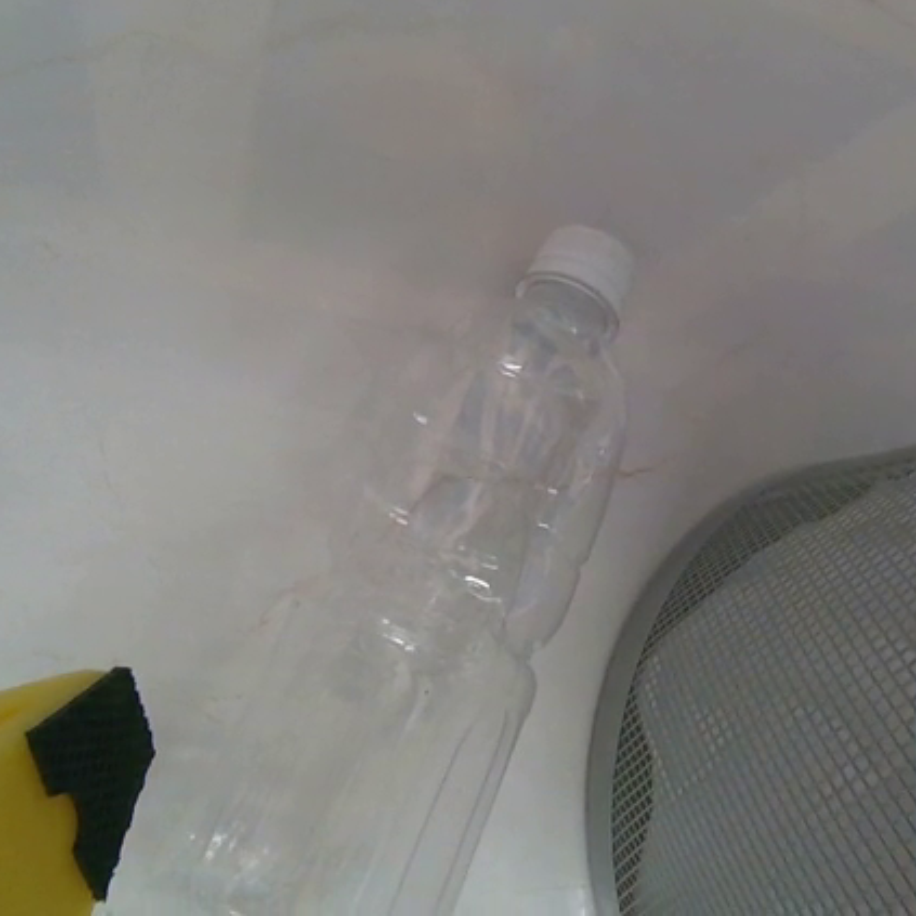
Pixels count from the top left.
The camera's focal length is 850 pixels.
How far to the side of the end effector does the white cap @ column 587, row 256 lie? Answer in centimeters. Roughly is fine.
right: 1 cm

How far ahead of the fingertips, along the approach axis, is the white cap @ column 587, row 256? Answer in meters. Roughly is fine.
~0.17 m

